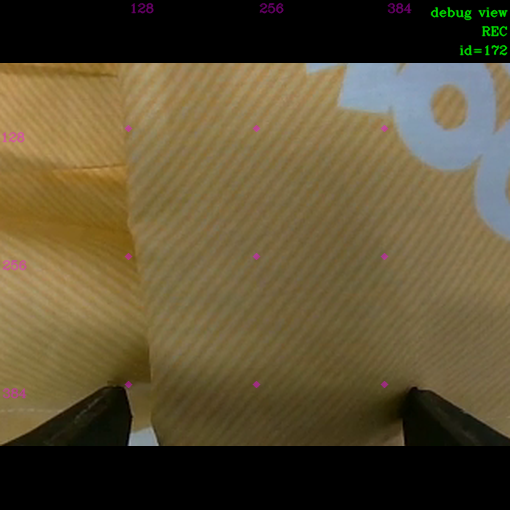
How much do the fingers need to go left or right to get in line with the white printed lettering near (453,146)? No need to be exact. That's 39 mm to the right.
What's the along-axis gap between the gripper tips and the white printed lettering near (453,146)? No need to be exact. About 28 mm along the axis.
